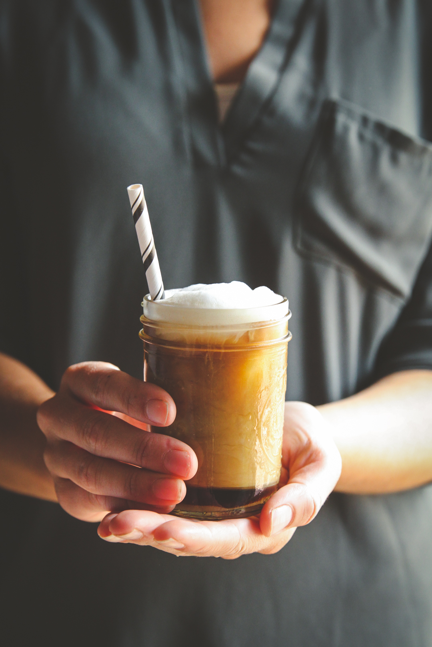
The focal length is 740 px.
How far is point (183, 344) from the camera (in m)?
0.35
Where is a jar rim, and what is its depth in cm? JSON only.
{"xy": [212, 314], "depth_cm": 33.9}
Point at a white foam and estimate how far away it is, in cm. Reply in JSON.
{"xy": [217, 305], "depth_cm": 34.2}
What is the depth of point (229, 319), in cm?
34.1
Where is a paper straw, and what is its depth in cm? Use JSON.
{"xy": [146, 241], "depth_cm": 35.6}
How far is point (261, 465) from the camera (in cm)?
36.5
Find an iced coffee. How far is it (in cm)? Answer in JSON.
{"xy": [221, 389], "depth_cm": 34.8}
